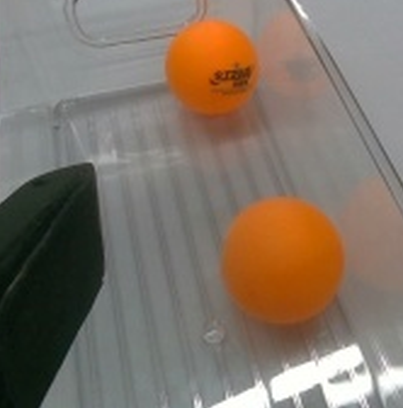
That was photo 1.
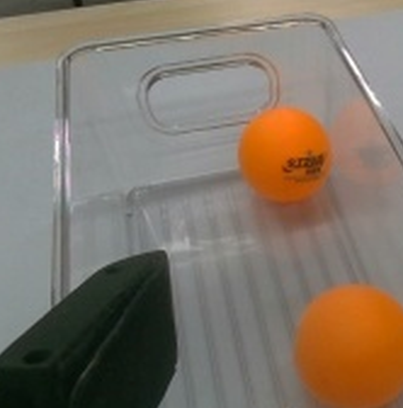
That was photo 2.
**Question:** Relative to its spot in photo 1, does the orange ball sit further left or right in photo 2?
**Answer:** right

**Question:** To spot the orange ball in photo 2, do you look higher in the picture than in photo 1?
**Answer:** no

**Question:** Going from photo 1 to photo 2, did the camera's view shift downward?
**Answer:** no

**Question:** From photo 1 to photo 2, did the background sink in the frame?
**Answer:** yes

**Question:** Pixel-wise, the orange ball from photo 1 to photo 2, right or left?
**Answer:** right

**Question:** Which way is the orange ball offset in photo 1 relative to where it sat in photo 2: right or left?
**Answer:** left

